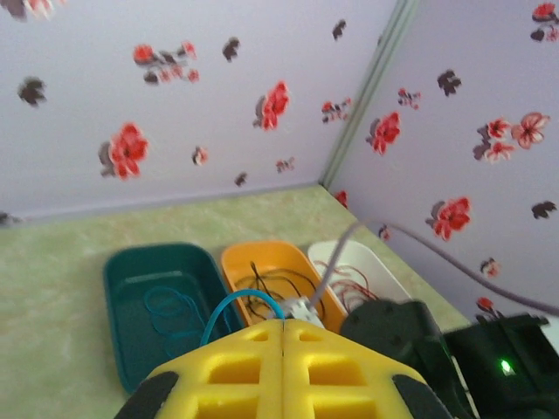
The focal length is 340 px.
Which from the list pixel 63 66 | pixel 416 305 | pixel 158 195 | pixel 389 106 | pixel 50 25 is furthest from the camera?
pixel 389 106

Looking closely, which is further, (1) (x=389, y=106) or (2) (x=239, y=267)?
(1) (x=389, y=106)

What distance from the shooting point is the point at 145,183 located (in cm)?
71.0

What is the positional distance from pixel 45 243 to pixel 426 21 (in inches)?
35.68

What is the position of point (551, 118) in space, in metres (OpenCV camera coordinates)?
(0.517, -0.173, 0.646)

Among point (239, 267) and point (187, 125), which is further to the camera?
point (187, 125)

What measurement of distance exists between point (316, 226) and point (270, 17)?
1.524 feet

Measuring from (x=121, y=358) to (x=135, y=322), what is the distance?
77 millimetres

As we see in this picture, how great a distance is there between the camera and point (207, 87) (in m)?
0.662

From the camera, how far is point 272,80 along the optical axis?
74.1cm

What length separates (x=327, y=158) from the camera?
1.027 m

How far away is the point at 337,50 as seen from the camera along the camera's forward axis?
79.2cm

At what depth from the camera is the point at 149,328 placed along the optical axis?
0.496 m

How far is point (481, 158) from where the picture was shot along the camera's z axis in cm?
74.5

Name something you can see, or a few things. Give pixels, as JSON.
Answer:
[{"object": "teal tray", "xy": [114, 288]}]

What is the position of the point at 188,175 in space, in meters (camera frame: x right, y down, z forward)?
(-0.203, -0.076, 0.763)

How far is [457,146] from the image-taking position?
78.0 cm

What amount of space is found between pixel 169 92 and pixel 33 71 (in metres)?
0.204
